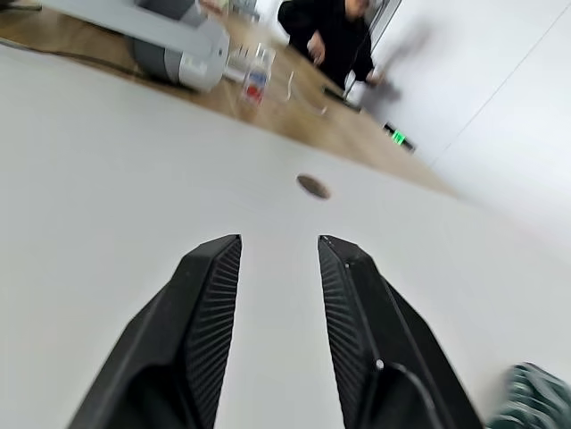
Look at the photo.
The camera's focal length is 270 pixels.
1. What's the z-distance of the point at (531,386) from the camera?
Approximately 22.4 centimeters.
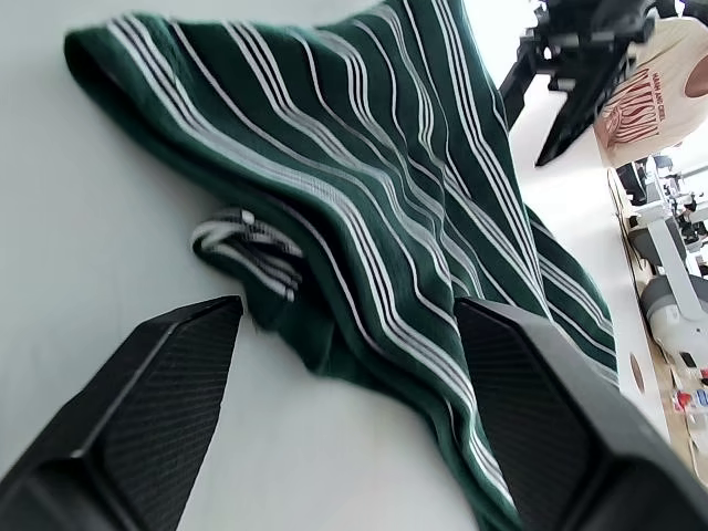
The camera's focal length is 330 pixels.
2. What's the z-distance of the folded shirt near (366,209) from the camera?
Approximately 12.0 centimeters.
